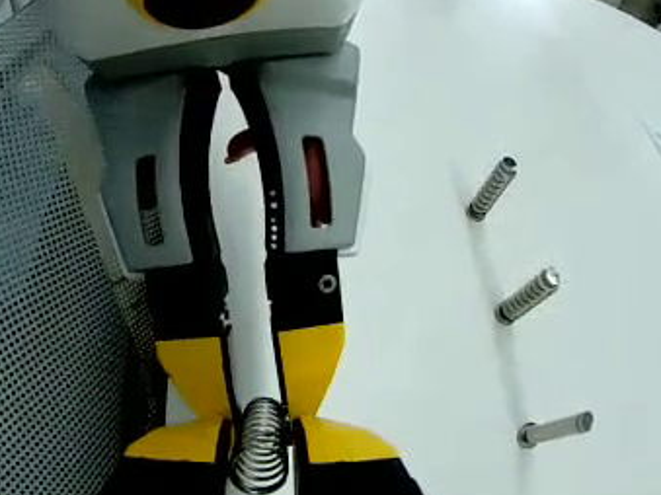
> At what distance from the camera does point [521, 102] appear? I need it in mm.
388 mm
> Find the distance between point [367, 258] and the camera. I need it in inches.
10.5 in
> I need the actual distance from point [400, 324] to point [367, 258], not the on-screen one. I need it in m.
0.049 m
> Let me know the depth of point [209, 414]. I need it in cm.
12.0 cm
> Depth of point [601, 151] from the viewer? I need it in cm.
37.8 cm
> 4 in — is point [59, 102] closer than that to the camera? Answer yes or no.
no
